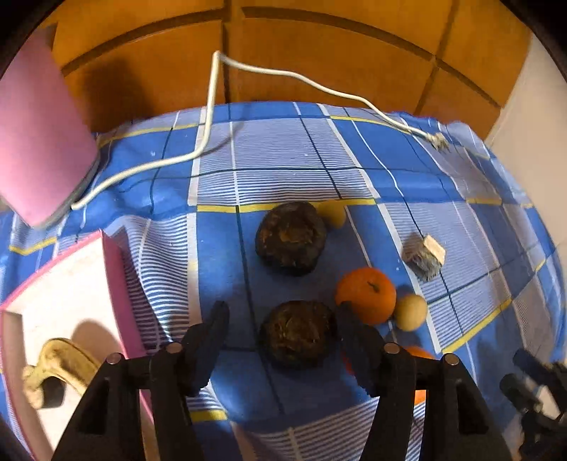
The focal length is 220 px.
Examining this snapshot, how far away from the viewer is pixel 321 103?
30.6cm

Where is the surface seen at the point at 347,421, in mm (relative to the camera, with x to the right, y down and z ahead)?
(40, 105, 96)

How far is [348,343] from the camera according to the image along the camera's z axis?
0.291 ft

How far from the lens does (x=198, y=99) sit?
0.860 ft

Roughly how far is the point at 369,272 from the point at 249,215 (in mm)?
99

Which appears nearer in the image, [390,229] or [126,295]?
[126,295]

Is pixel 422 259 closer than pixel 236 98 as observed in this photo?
Yes

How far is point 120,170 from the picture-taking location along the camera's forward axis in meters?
0.180

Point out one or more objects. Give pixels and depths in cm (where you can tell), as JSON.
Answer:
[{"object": "dark wrinkled fruit", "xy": [298, 333], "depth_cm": 10.7}, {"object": "banana", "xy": [67, 358]}, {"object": "pink tray", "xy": [117, 284], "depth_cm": 10.7}, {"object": "orange", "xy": [367, 296], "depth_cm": 11.4}]

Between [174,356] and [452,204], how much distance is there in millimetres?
314

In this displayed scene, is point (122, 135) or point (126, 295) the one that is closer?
point (126, 295)

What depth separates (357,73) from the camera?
26.3cm

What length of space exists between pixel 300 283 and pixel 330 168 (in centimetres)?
13.0

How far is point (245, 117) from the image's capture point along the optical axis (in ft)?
0.808

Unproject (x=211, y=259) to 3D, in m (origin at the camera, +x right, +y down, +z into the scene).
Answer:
(-0.048, 0.008, 0.144)

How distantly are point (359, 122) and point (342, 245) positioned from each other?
219 millimetres

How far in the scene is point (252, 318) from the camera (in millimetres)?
128

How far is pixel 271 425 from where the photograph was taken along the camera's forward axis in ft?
0.302
